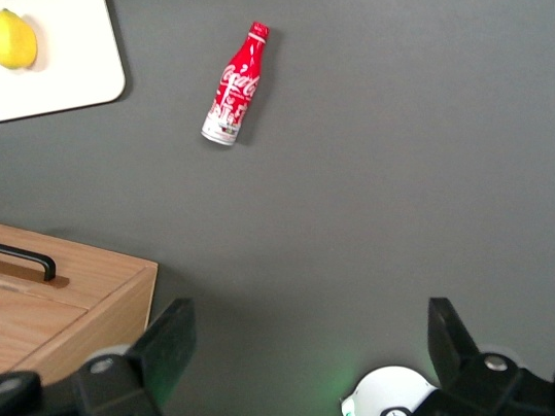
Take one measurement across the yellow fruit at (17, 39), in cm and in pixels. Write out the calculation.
Real size ≈ 7.8 cm
Opposite edges: (17, 15), (17, 68)
Size in pixels = 68 - 15 = 53 px
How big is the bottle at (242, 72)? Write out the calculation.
Real size ≈ 18.8 cm
Opposite edges: (216, 141), (261, 24)
Size in pixels = √((261 - 216)² + (141 - 24)²) = 125 px
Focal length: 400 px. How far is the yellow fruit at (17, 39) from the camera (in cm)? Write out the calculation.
Distance from the camera = focal length × real size / size in pixels = 400 × 7.8 / 53 = 58.9 cm
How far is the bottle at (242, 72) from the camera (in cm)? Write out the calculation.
Distance from the camera = focal length × real size / size in pixels = 400 × 18.8 / 125 = 60.2 cm
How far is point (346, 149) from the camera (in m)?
0.650
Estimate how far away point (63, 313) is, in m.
0.488
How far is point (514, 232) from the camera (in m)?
0.667
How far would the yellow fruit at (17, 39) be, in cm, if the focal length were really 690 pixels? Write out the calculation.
Distance from the camera = focal length × real size / size in pixels = 690 × 7.8 / 53 = 101.5 cm
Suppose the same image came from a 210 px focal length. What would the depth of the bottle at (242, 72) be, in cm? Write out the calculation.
Distance from the camera = focal length × real size / size in pixels = 210 × 18.8 / 125 = 31.6 cm
